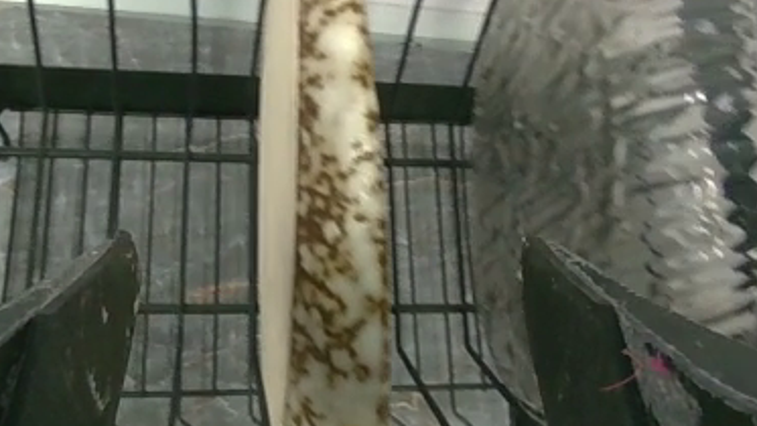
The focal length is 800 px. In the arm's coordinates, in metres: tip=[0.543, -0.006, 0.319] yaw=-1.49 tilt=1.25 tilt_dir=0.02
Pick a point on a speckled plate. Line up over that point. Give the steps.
Speckled plate: pixel (323, 203)
Where the gripper would land: (328, 260)
Offset right in the picture ~ -0.001 m
Offset up in the picture ~ 0.010 m
Picture right, in the arm's axes = (cos(yaw), sin(yaw)) = (cos(-1.49), sin(-1.49)) = (0.081, -0.997)
Picture up, in the arm's axes = (-sin(yaw), cos(yaw)) = (0.997, 0.081)
Move = offset right * picture right + offset up * picture up = -0.001 * (0.081, -0.997) + 0.010 * (0.997, 0.081) = (0.010, 0.002) m
Target = tip + move = (0.543, -0.006) + (0.010, 0.002) = (0.553, -0.004) m
Length of the move = sqrt(0.010**2 + 0.002**2) = 0.010 m
Lined up before moving (within 0.02 m)? 0.010 < 0.02, so yes
